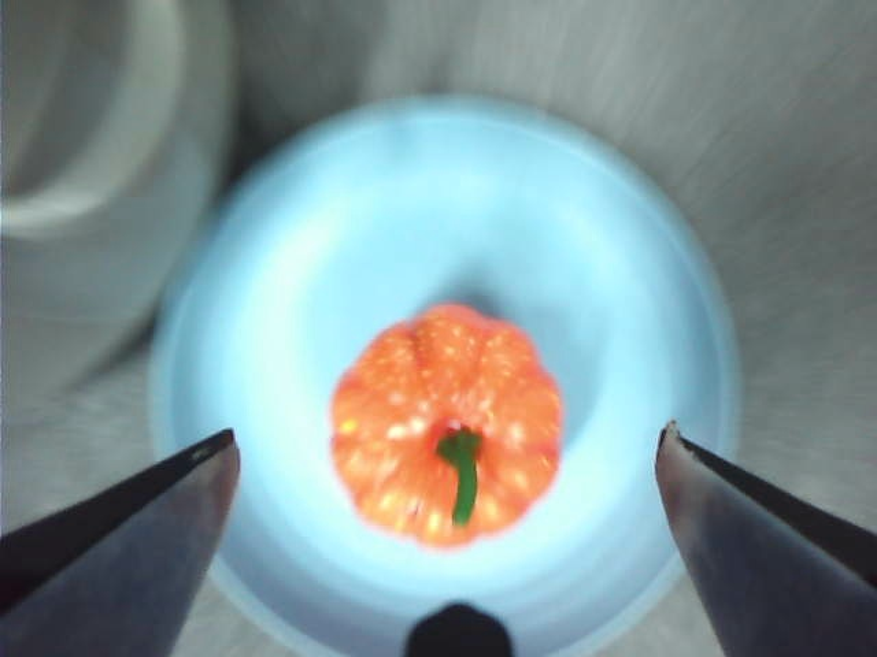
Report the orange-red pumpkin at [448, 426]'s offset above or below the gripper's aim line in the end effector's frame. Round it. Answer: Down 2 centimeters.
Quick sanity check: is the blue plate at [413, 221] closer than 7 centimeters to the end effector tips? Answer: Nope.
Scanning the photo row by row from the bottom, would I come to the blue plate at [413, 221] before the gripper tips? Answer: Nope.
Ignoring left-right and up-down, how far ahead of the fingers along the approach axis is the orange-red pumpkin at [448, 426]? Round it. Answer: 4 centimeters.
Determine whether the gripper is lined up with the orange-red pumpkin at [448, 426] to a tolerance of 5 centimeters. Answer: Yep.
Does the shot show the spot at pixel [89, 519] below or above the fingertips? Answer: Below.
